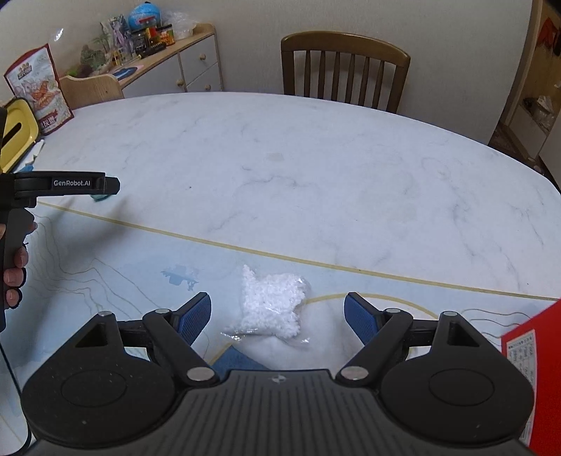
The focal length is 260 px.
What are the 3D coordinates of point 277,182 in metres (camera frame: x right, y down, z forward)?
(0.000, -0.056, 0.278)

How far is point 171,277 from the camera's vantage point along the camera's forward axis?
214mm

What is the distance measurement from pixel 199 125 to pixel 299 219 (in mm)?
231

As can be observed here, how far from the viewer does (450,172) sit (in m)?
0.289

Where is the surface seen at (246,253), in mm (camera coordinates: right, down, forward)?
(-27, 16, 227)

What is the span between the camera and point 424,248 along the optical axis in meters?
0.223

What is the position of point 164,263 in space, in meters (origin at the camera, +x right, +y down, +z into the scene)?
(-0.102, 0.026, 0.222)

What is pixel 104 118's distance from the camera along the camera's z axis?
0.421 m

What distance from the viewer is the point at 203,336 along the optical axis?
0.602 feet

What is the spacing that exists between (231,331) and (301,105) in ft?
1.140

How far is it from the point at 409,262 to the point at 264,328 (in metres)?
0.140

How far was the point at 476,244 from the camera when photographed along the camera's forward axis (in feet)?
0.731

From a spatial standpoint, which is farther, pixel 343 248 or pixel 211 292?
pixel 343 248

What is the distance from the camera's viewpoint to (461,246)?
22.2 centimetres

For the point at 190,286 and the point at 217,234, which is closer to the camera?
the point at 190,286

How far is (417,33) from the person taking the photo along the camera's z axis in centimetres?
65.5

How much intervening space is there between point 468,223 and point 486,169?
14.5 cm

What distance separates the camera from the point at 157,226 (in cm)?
24.8

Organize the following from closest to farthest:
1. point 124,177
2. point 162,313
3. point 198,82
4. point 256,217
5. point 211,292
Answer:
1. point 162,313
2. point 211,292
3. point 256,217
4. point 124,177
5. point 198,82

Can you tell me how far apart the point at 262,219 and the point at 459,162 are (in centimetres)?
29.6

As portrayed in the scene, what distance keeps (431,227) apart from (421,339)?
0.629 feet

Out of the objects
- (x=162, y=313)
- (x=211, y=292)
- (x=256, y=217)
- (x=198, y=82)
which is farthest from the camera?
(x=198, y=82)
